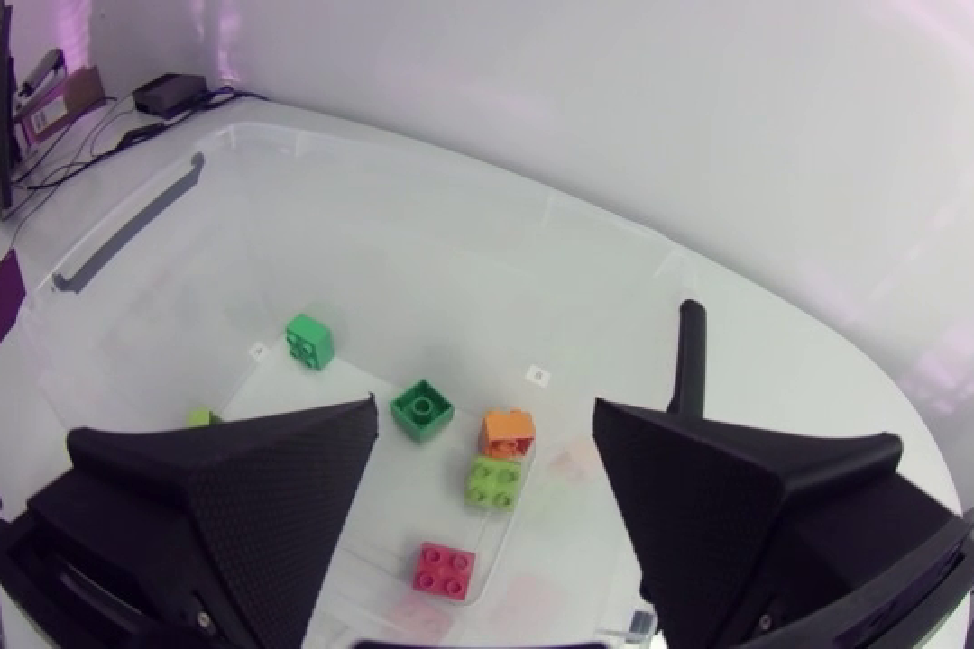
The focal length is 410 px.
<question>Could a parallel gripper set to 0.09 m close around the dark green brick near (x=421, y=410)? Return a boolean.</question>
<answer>True</answer>
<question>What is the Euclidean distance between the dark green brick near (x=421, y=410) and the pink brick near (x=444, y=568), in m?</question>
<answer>0.11</answer>
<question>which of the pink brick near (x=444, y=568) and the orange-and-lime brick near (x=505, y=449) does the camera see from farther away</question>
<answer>orange-and-lime brick</answer>
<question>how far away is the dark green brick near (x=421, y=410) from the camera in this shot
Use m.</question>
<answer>0.28</answer>
